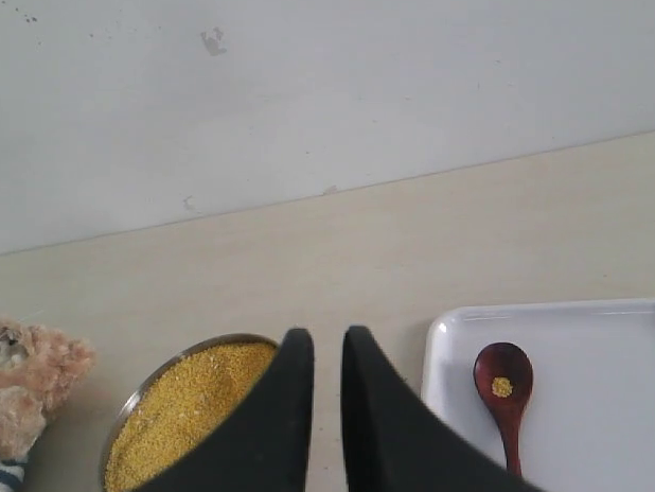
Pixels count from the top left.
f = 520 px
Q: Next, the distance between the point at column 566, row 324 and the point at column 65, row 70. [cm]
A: 61.8 centimetres.
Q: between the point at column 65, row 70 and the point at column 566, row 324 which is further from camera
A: The point at column 65, row 70.
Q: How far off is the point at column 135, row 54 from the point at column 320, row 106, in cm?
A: 22.5 centimetres.
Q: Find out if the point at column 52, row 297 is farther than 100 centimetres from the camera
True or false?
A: False.
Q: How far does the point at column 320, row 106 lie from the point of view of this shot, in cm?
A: 62.2 centimetres.
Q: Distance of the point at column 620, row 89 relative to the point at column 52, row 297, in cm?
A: 74.2 centimetres.
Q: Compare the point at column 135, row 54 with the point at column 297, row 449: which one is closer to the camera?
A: The point at column 297, row 449.
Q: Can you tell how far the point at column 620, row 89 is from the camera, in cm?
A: 56.6 centimetres.
